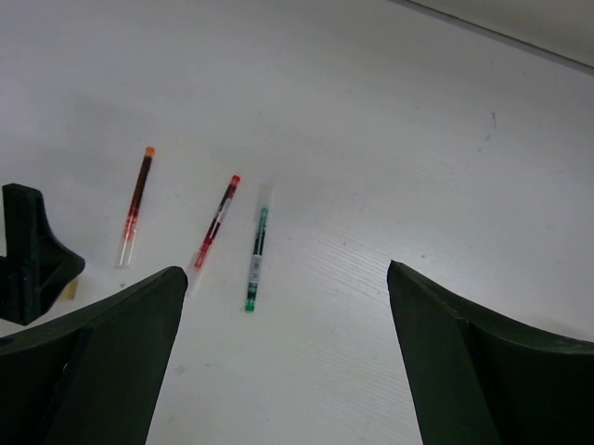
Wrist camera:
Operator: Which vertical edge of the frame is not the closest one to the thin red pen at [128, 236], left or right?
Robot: right
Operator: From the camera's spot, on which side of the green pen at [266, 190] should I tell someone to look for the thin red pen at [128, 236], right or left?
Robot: left
